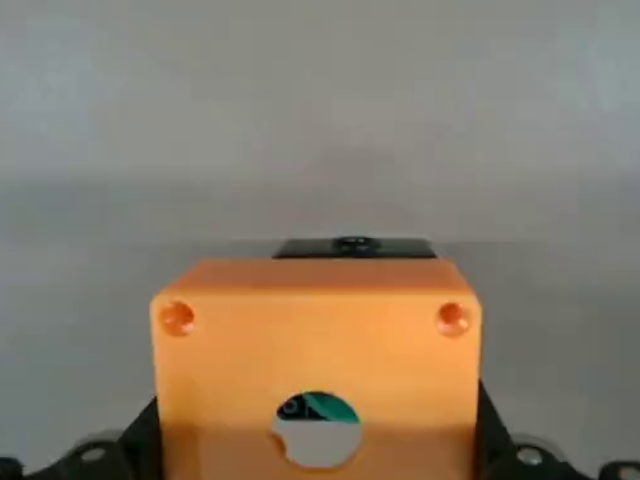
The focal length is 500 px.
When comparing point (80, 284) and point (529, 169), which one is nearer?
point (529, 169)

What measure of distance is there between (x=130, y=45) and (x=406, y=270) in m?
0.173

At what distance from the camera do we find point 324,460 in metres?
0.246

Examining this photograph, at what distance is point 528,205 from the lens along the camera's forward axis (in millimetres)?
227

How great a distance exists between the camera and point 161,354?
0.119m

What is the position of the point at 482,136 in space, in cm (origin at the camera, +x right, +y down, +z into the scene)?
(7.5, -4.8, 22.3)

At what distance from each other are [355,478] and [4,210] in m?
0.218

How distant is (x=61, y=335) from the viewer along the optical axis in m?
0.258

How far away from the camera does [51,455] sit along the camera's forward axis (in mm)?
271

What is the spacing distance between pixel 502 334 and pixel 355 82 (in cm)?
14.1

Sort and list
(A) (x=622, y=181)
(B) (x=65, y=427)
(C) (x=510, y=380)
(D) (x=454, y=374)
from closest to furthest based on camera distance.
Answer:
(D) (x=454, y=374) < (A) (x=622, y=181) < (C) (x=510, y=380) < (B) (x=65, y=427)

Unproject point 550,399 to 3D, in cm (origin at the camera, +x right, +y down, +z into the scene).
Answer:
(11.7, 8.1, 24.3)

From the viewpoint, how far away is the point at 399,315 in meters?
0.113

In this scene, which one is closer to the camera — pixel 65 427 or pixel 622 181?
pixel 622 181

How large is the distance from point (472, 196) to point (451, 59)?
0.209 ft

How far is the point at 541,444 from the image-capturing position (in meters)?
0.099

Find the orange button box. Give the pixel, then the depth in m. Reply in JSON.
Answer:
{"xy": [316, 357], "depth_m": 0.116}

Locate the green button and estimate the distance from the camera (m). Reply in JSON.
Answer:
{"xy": [318, 409], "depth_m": 0.154}

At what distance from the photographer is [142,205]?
24.2 centimetres
